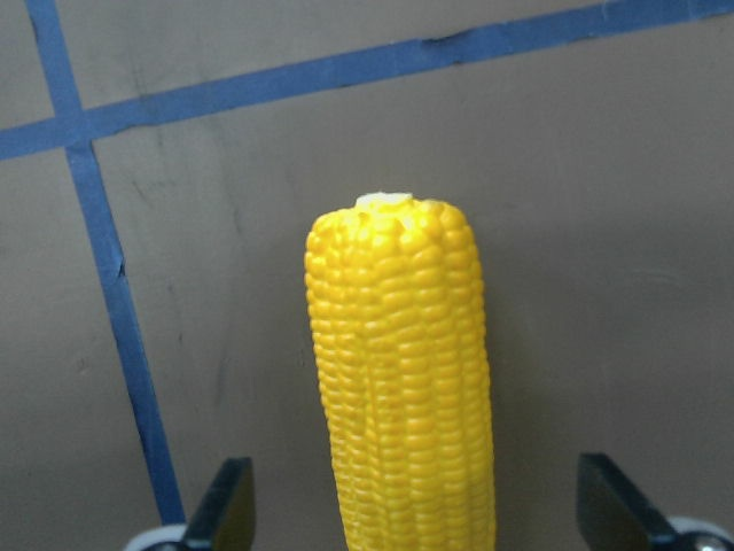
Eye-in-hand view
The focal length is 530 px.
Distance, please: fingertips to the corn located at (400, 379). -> 3.7 centimeters.
